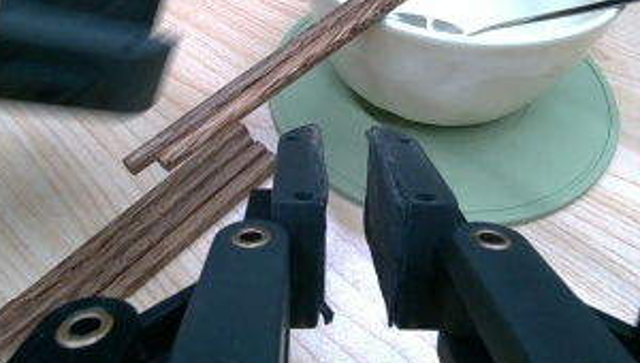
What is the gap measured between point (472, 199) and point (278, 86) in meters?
0.10

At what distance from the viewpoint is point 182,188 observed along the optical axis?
181mm

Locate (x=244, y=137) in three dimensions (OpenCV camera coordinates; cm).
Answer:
(-3.2, -1.9, 19.5)

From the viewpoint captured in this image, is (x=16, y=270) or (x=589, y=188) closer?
(x=16, y=270)

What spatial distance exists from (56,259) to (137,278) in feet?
0.12

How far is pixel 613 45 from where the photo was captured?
242mm

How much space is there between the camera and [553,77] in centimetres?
16.0

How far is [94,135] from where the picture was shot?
204 millimetres

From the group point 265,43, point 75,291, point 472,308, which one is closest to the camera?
point 472,308

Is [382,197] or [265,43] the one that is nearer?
[382,197]

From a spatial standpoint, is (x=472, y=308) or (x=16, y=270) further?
(x=16, y=270)

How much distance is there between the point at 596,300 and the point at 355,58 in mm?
117

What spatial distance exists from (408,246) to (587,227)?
0.445ft

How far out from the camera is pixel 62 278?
160 millimetres

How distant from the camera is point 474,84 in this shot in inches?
6.01

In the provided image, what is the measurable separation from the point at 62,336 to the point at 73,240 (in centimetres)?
13.4

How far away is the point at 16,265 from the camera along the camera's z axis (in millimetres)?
167

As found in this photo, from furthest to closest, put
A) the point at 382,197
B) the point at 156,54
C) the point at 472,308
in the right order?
the point at 156,54
the point at 382,197
the point at 472,308

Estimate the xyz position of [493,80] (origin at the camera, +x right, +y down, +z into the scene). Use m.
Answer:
(0.057, -0.033, 0.151)

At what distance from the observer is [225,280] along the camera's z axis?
61 millimetres

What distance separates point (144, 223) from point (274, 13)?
0.14 metres

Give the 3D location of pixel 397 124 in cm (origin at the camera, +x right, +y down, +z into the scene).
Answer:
(3.4, -2.5, 20.2)

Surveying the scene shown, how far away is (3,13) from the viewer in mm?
93
